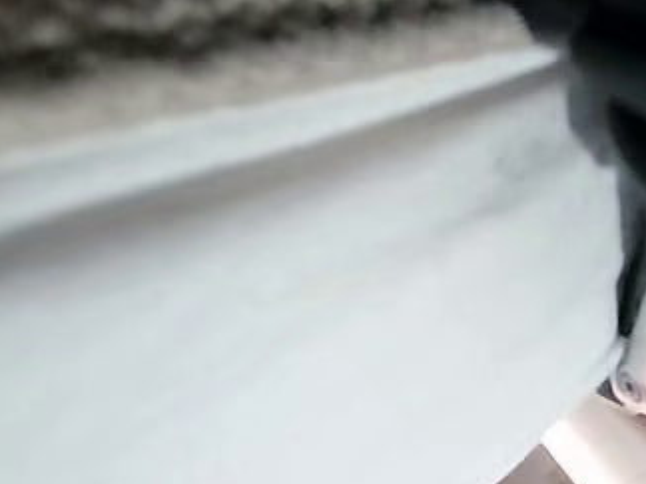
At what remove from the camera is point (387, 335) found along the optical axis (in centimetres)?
12.2

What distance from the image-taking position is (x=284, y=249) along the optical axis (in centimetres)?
10.1

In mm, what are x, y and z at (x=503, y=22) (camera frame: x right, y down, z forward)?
(23, -28, 74)

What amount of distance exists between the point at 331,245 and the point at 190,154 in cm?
2.6

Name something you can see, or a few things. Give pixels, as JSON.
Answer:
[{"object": "sheet", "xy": [150, 463]}]

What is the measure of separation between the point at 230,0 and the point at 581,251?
0.088 metres

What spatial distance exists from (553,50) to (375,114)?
2.9 cm

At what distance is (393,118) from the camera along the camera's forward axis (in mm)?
90

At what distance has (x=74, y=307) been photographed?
0.111m

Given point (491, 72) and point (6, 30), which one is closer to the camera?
point (491, 72)

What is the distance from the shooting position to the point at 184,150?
101 millimetres

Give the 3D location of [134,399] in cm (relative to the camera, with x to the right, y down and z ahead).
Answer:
(-3.1, 2.7, 10.7)

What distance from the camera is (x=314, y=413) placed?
0.426 feet

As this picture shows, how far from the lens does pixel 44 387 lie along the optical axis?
108 millimetres

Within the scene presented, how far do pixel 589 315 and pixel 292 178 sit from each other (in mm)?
90

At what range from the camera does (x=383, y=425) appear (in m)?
0.162
